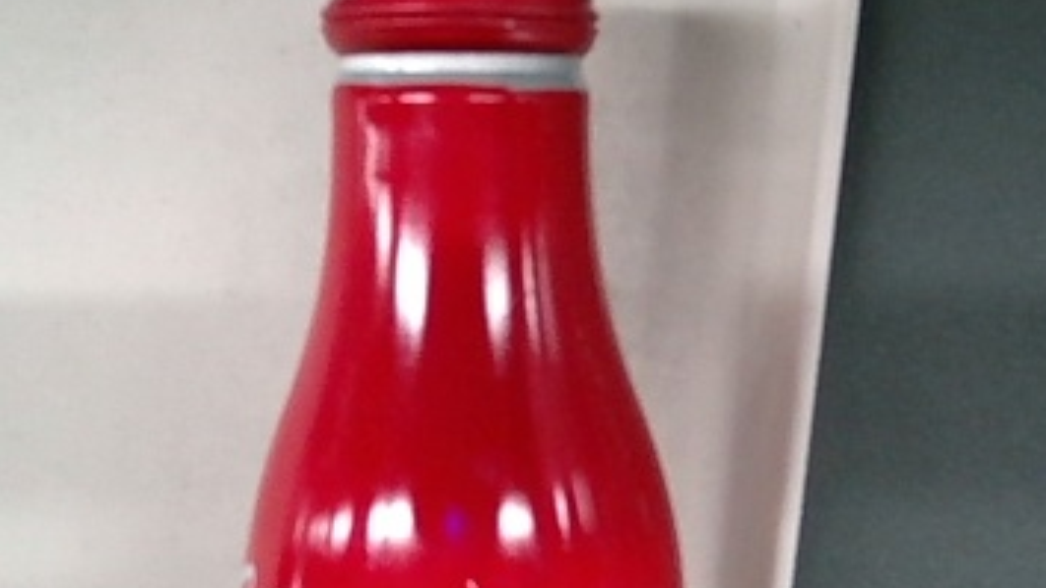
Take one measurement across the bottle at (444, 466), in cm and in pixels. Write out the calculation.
True size ≈ 4.1 cm
Opposite edges: (267, 466), (657, 466)
Size in pixels = 657 - 267 = 390 px
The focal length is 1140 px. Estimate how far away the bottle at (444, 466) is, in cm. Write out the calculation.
Depth = focal length · true size / size in pixels = 1140 · 4.1 / 390 = 12.0 cm
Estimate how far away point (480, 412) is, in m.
0.111
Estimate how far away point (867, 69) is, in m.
0.170
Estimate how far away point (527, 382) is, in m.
0.112
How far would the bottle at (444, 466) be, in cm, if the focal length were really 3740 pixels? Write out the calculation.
Depth = focal length · true size / size in pixels = 3740 · 4.1 / 390 = 39.3 cm
